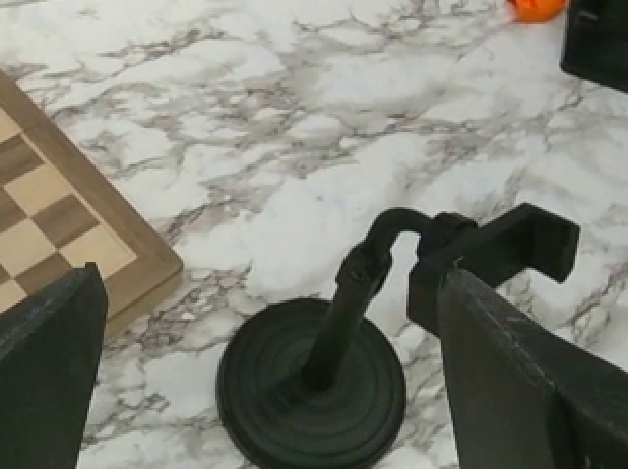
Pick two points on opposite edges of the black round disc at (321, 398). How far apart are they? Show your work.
Physical size ~ 11.0 cm
Endpoints: (223, 354), (397, 432)
Size in the image = sqrt((397 - 223)**2 + (432 - 354)**2) = 191 px
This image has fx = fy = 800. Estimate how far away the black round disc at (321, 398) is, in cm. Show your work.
Depth = focal length * physical size / size in the image = 800 * 11.0 / 191 = 46.1 cm
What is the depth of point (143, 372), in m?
0.462
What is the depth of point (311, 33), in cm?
66.5
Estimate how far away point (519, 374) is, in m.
0.096
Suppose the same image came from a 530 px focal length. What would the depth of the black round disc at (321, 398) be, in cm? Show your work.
Depth = focal length * physical size / size in the image = 530 * 11.0 / 191 = 30.5 cm
